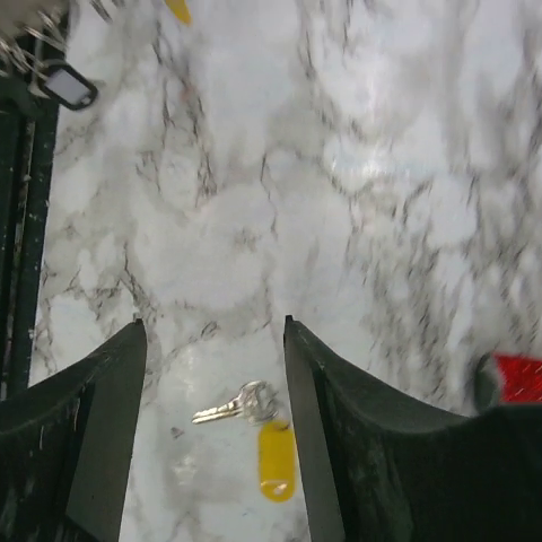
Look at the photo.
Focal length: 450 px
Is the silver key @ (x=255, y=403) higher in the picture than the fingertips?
No.
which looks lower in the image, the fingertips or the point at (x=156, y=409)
The point at (x=156, y=409) is lower in the image.
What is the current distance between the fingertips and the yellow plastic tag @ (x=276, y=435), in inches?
Estimated at 5.7 in.
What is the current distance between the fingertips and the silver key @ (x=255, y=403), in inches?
Estimated at 5.5 in.
